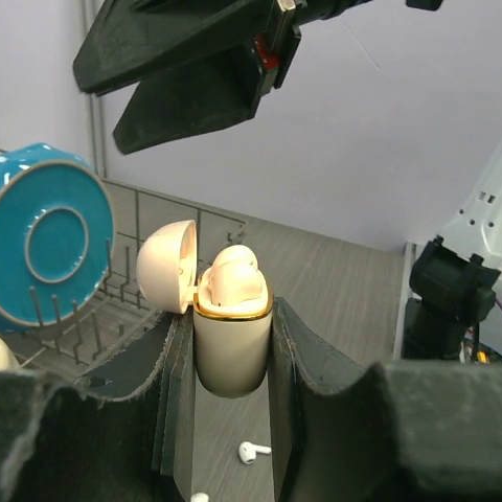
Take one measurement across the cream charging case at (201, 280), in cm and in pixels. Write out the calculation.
Physical span ≈ 5.0 cm
Opposite edges: (165, 226), (264, 373)
Span in the image = √((264 − 165)² + (373 − 226)²) = 177 px
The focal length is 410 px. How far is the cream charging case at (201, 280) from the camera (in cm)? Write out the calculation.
Distance = focal length × physical span / span in the image = 410 × 5.0 / 177 = 11.6 cm
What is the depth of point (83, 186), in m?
0.43
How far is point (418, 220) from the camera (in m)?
0.77
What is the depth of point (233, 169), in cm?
86.3
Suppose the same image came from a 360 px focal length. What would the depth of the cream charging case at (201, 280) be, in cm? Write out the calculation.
Distance = focal length × physical span / span in the image = 360 × 5.0 / 177 = 10.2 cm
